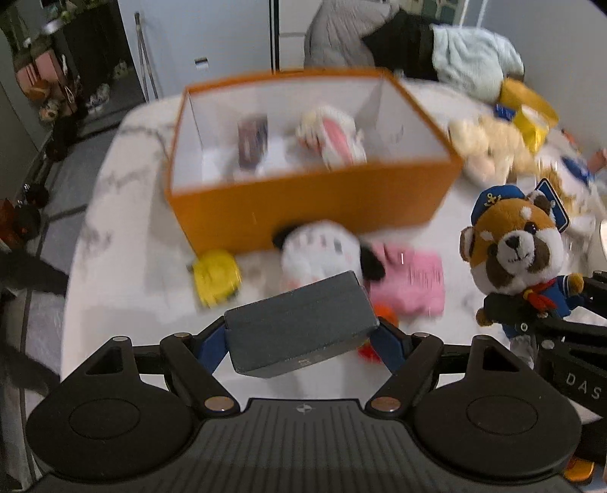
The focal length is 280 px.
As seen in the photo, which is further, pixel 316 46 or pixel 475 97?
pixel 316 46

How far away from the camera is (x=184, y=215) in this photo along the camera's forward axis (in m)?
0.229

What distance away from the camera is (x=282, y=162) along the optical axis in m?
0.383

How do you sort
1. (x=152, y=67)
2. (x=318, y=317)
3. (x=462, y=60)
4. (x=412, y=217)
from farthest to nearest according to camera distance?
(x=152, y=67) → (x=462, y=60) → (x=412, y=217) → (x=318, y=317)

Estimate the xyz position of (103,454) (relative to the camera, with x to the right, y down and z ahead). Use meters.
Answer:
(-0.039, 0.040, 0.035)

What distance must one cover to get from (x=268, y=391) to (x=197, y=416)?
0.200 m

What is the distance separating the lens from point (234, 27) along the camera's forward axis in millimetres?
1362

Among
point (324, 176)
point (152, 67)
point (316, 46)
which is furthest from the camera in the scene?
point (152, 67)

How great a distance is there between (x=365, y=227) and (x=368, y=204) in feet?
0.143

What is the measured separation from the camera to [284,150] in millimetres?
399

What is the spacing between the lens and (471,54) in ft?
1.536

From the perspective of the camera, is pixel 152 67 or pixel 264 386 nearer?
pixel 264 386

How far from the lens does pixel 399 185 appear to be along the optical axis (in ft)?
0.866

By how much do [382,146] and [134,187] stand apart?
376 millimetres

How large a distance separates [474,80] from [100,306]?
844 millimetres

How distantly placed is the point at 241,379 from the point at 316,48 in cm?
100.1

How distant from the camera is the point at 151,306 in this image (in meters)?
0.273

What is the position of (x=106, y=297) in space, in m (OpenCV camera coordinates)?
(-0.229, 0.053, 0.274)

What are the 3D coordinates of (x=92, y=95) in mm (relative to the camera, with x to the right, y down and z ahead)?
(-1803, -1368, 1666)

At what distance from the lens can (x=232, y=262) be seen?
281 millimetres

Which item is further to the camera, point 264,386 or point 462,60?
point 462,60

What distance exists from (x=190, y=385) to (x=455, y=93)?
73.6 centimetres

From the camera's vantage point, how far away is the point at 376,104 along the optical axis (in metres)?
0.380
